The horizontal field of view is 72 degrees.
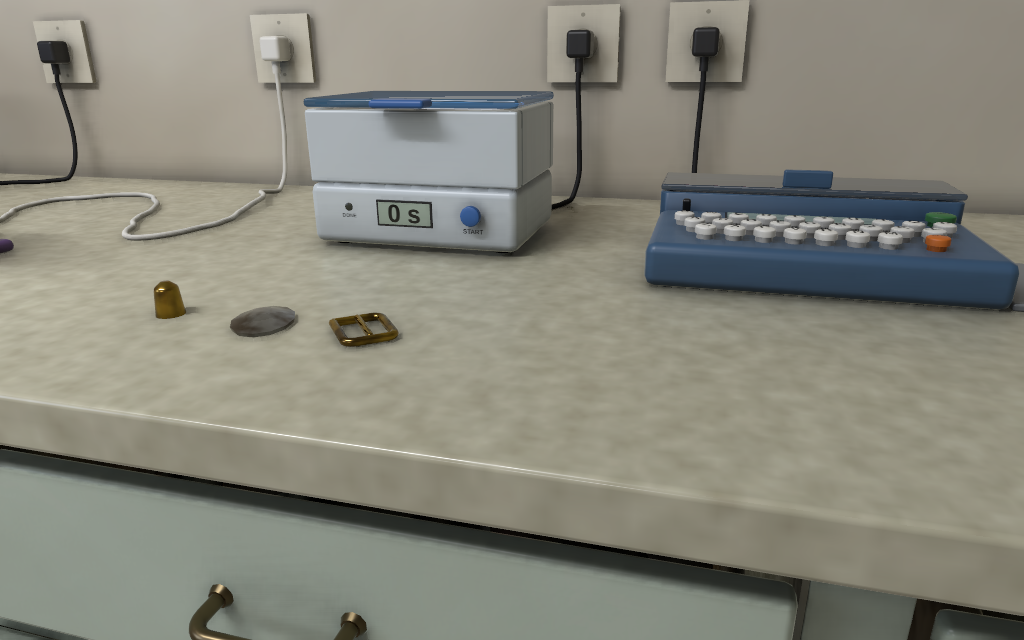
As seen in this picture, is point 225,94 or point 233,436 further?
point 225,94

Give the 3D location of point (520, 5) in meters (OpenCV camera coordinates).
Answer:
(0.010, -0.374, 0.839)

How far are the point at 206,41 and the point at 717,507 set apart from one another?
95.8 cm

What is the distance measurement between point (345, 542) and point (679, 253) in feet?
1.027

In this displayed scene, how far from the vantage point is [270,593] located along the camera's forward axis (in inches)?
15.54

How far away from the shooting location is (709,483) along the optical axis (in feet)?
0.967

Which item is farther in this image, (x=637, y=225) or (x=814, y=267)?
(x=637, y=225)

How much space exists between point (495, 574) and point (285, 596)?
130mm

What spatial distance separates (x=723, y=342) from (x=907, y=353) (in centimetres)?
10.6

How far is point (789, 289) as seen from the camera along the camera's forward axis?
0.515 m

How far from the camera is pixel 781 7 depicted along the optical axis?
767mm

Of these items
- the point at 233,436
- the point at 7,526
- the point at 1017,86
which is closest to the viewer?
the point at 233,436

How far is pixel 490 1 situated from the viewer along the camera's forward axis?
84.6 cm

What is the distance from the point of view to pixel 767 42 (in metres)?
0.782

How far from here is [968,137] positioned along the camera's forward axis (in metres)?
0.761

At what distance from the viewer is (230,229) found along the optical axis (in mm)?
744

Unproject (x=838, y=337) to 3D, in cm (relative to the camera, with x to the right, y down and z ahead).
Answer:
(20.5, 1.1, 44.4)

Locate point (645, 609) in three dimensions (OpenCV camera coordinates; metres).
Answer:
(0.062, 0.135, 0.329)

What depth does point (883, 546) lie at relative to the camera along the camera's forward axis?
273 mm

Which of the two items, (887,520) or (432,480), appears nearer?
(887,520)

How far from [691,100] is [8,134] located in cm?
104.1

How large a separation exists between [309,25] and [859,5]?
652 millimetres

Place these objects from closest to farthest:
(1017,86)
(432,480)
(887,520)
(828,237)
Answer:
(887,520), (432,480), (828,237), (1017,86)
